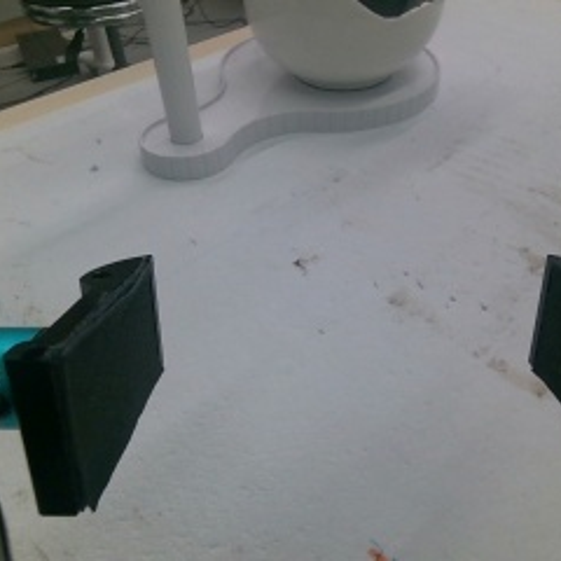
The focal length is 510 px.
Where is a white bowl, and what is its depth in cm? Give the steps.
Location: (340, 45)
Endpoints: (260, 44), (426, 44)
Apparent span = 426 − 260 = 166 px
Real span ≈ 11.0 cm
Depth = focal length × real span ÷ apparent span = 510 × 11.0 ÷ 166 = 33.8 cm
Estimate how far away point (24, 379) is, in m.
0.069
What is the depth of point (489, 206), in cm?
28.5
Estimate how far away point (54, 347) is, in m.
0.070
